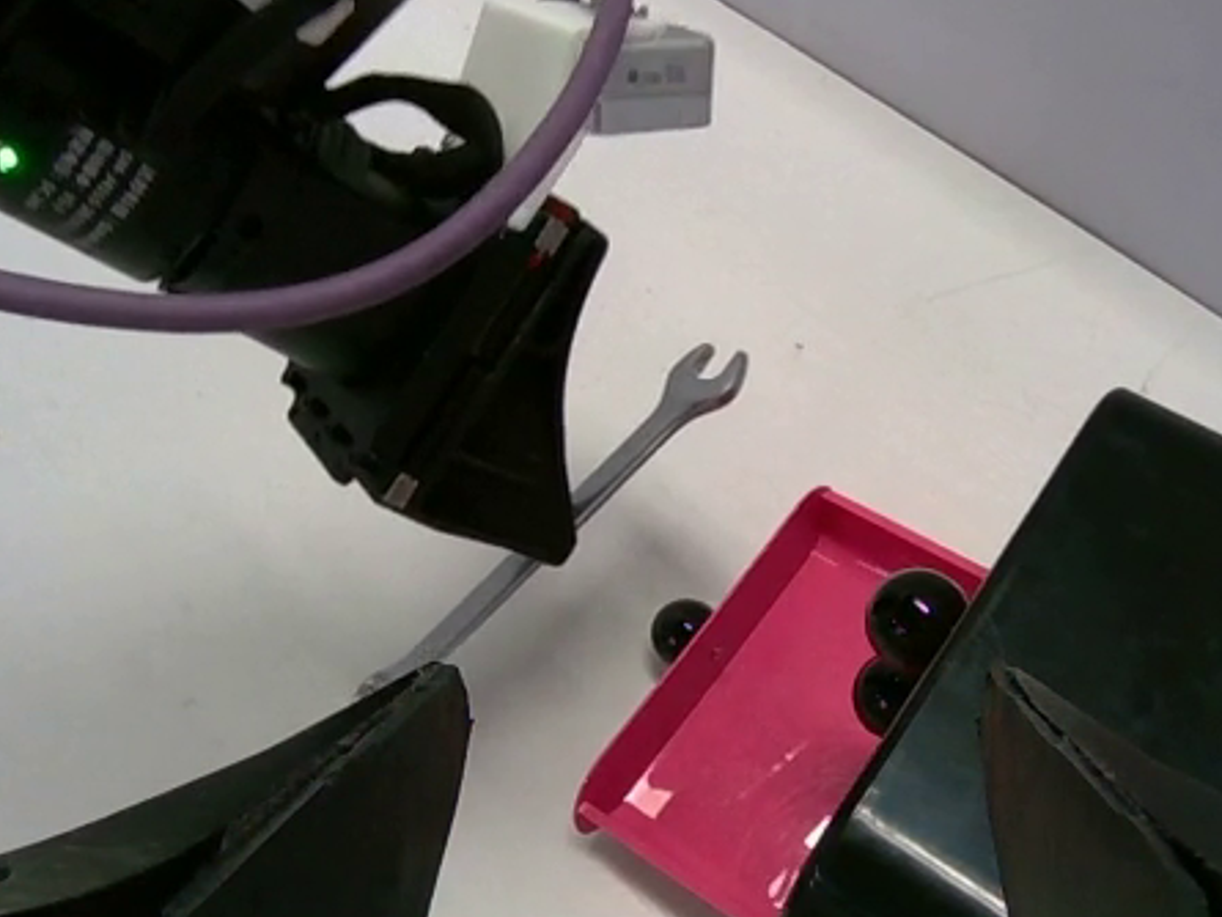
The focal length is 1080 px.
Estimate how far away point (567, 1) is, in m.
0.280
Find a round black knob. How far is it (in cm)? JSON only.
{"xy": [915, 610], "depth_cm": 30.2}
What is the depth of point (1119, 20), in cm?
49.0
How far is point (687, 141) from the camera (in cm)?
62.4
